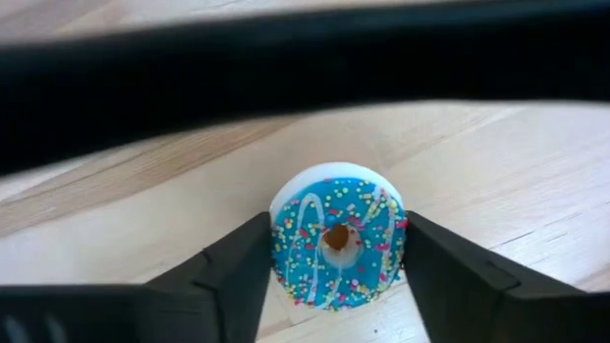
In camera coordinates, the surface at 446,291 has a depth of 7.5 cm.
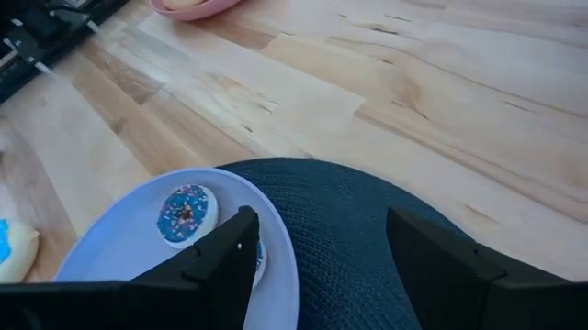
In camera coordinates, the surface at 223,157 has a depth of 27.1 cm.
